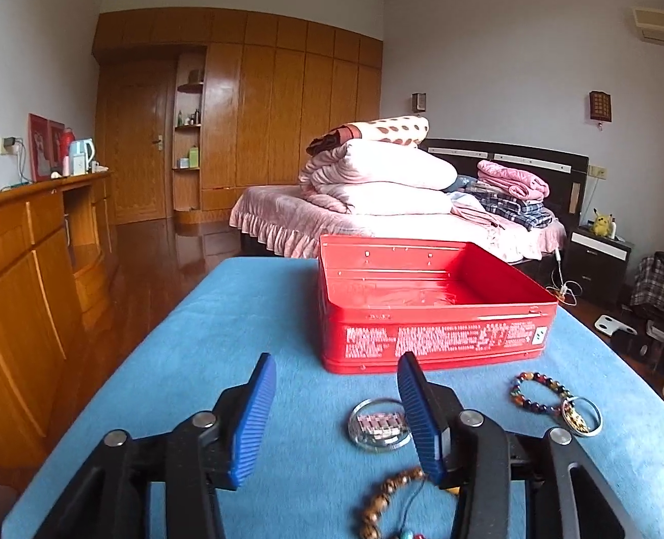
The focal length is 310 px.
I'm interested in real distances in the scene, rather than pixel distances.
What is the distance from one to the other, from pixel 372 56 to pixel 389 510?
177.33 inches

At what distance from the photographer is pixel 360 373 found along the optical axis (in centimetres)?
26.3

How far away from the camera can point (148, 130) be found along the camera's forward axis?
2.964m

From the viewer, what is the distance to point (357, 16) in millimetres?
3148

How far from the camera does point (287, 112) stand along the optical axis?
3.241 m

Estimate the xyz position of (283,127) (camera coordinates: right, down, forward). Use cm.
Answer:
(-55.1, -162.2, 329.0)

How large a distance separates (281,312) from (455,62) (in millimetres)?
3478

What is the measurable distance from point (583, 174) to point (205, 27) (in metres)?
3.864

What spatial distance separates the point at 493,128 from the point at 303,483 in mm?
3128

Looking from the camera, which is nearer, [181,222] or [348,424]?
[348,424]

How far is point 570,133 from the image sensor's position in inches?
71.38

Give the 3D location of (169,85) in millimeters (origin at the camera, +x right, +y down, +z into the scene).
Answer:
(-1924, -2191, 2867)

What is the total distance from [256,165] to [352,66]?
180.7 cm

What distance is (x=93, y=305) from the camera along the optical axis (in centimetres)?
117.8

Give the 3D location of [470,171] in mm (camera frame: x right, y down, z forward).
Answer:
(1343, -959, 2734)

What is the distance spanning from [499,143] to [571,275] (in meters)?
1.388

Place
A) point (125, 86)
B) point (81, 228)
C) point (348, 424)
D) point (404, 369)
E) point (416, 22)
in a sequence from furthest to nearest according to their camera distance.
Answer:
point (416, 22)
point (125, 86)
point (81, 228)
point (348, 424)
point (404, 369)

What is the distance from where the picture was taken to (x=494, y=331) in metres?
0.259

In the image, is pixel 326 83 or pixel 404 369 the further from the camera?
pixel 326 83

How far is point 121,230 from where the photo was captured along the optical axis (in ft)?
9.631

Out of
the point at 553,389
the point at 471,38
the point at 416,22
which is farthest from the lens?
the point at 416,22

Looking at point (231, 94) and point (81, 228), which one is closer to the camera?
point (81, 228)

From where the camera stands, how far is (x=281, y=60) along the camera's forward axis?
2.978 meters
